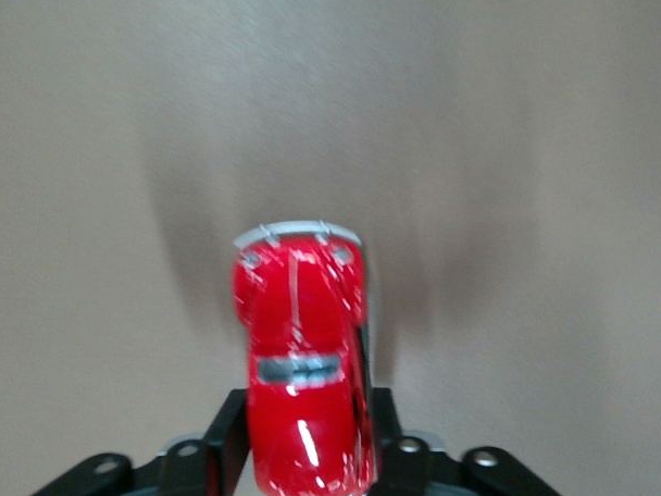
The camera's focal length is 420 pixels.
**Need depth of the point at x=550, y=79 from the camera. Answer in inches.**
5.6 in.

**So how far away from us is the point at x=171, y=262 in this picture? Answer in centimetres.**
15.9 cm.

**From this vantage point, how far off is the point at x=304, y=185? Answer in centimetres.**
15.2 cm.

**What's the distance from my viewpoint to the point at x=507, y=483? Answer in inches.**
3.8 in.

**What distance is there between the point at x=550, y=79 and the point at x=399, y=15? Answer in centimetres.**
5.6 cm.

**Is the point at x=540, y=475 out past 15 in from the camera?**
No.

